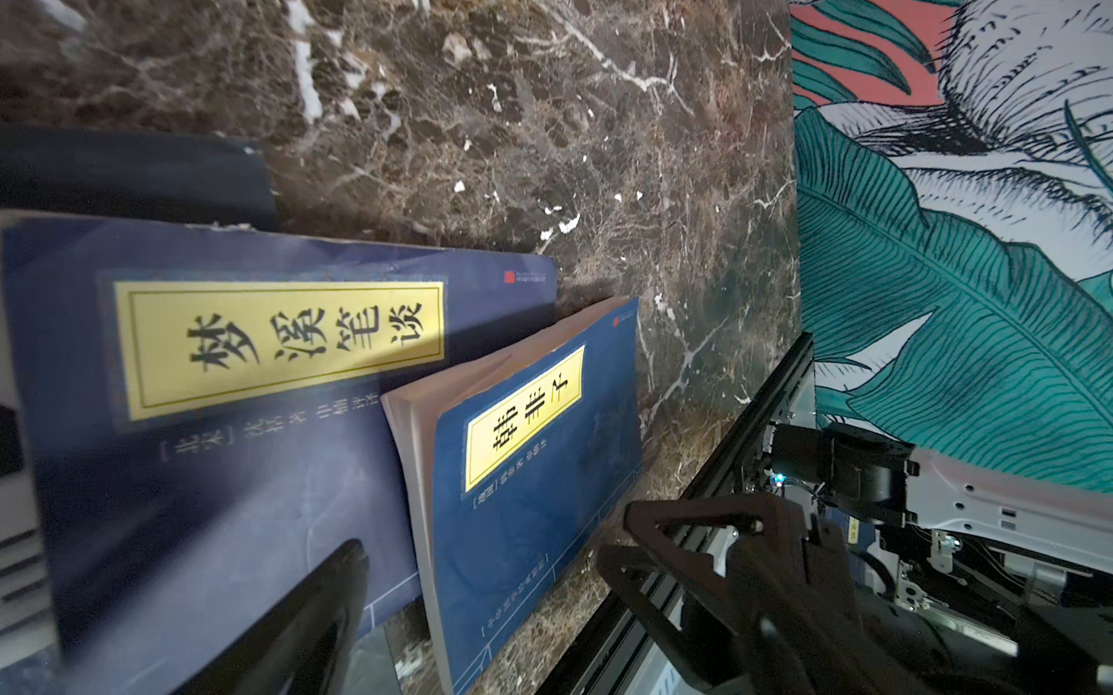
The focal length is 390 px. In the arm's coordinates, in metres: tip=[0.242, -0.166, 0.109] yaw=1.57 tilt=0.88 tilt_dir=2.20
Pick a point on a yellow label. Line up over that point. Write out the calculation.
Yellow label: at (214, 341)
Going straight down, the gripper lands at: (422, 493)
Gap right in the picture ≈ -0.055 m
Gap up in the picture ≈ 0.050 m
Picture right, in the arm's axes = (cos(yaw), sin(yaw)) = (cos(1.57), sin(1.57)) = (0.001, 1.000)
Picture up, in the arm's axes = (-sin(yaw), cos(yaw)) = (-1.000, 0.001)
Move = gap right × picture right + gap up × picture up = -0.055 × (0.001, 1.000) + 0.050 × (-1.000, 0.001) = (-0.050, -0.055) m
Target = tip + move = (0.242, -0.166) + (-0.050, -0.055) = (0.192, -0.221) m
Distance to move = √((-0.050)² + (-0.055)²) = 0.074 m
Already lined up (within 0.02 m)? 0.074 ≥ 0.02, so no
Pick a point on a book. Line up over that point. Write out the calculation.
Book: at (516, 430)
Going straight down, the gripper lands at: (422, 493)
Gap right in the picture ≈ 0.046 m
Gap up in the picture ≈ 0.012 m
Picture right, in the arm's axes = (cos(yaw), sin(yaw)) = (cos(1.57), sin(1.57)) = (0.001, 1.000)
Picture up, in the arm's axes = (-sin(yaw), cos(yaw)) = (-1.000, 0.001)
Move = gap right × picture right + gap up × picture up = 0.046 × (0.001, 1.000) + 0.012 × (-1.000, 0.001) = (-0.012, 0.046) m
Target = tip + move = (0.242, -0.166) + (-0.012, 0.046) = (0.230, -0.120) m
Distance to move = √((-0.012)² + 0.046²) = 0.048 m
Already lined up (within 0.02 m)? 0.048 ≥ 0.02, so no
